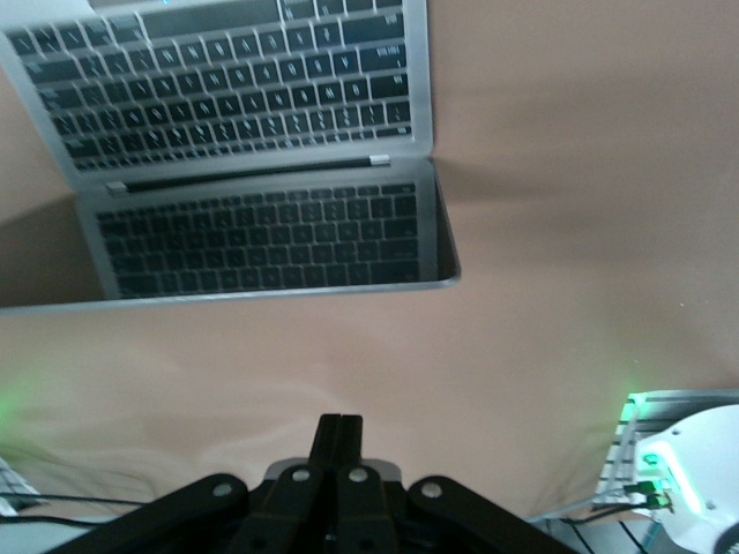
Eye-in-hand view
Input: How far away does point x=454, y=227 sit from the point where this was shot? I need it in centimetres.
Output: Maybe 38.5 cm.
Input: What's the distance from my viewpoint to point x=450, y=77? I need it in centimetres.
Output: Depth: 31.8 cm.
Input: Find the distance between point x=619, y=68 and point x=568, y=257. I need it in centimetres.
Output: roughly 15.5 cm
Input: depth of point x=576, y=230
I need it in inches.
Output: 15.0 in or so.
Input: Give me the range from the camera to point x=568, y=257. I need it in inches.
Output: Roughly 15.6 in.
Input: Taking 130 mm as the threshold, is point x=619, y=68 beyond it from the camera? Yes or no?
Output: Yes
